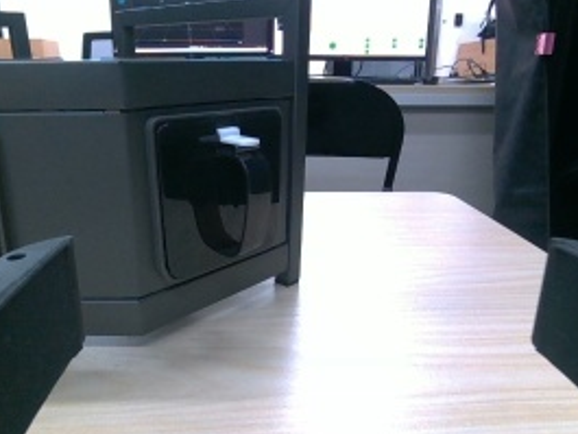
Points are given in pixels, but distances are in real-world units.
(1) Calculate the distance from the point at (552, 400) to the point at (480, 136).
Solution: Just about 1.5 m.
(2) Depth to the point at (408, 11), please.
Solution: That's 1.7 m.
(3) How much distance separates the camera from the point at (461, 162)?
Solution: Somewhere near 1.6 m.
